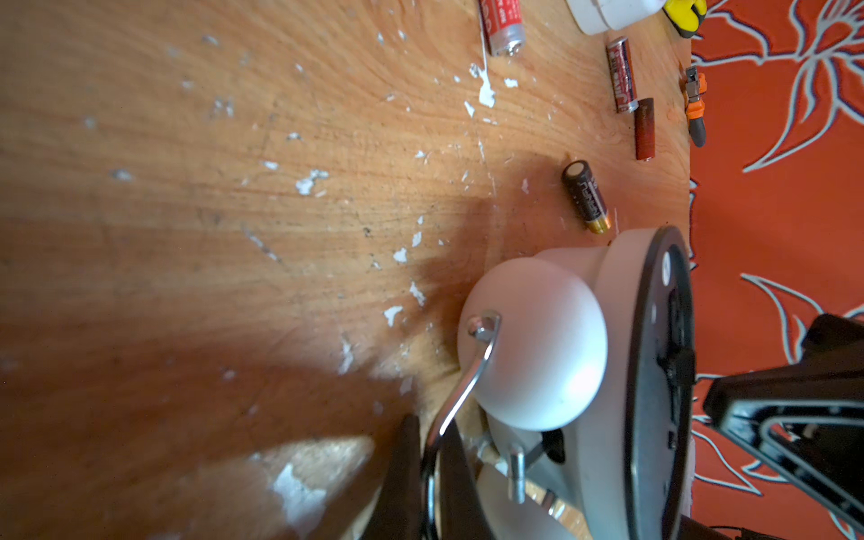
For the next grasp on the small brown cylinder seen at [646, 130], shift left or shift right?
Right.

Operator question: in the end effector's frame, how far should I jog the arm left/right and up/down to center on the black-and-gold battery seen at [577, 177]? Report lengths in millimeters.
Right by 76 mm, then up by 52 mm.

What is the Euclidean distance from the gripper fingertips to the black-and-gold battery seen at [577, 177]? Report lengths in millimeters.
139 mm.

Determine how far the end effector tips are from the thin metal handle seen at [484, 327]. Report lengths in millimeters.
35 mm.

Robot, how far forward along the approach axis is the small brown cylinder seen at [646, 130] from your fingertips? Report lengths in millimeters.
224 mm.

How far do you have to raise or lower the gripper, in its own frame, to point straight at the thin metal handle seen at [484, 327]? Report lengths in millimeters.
Up by 31 mm.

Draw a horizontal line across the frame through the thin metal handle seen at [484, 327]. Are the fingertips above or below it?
Below.

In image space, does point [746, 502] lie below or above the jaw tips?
Below.

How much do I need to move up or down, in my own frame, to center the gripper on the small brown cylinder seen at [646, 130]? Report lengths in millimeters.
Up by 64 mm.

